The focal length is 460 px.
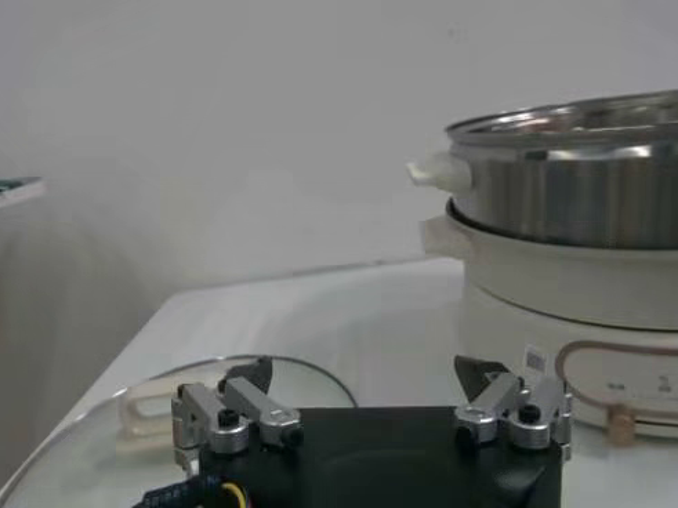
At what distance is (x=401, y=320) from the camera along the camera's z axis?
1.813 ft

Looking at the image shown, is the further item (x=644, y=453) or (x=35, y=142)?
(x=35, y=142)

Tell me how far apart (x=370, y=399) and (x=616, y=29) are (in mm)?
603

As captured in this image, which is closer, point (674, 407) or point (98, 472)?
point (674, 407)

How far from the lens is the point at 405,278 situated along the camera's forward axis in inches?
26.45

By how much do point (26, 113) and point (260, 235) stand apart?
1.248 ft

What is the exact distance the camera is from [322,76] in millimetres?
644

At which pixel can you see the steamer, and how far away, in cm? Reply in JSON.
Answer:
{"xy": [627, 180], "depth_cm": 26.0}

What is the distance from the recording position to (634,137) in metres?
0.252

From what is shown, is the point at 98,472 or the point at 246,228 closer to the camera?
the point at 98,472

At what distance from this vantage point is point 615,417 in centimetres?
30.3

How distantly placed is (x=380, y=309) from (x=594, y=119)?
0.326 metres

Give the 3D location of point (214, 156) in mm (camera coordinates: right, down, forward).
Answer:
(-186, -146, 682)

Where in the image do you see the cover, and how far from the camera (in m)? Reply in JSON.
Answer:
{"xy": [145, 413], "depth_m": 0.346}

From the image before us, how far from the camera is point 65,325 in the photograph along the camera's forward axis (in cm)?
77.1

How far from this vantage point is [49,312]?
0.764 m

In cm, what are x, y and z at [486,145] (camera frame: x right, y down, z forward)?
(10.5, -7.7, 32.3)

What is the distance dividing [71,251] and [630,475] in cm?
77.6

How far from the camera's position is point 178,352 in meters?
0.553
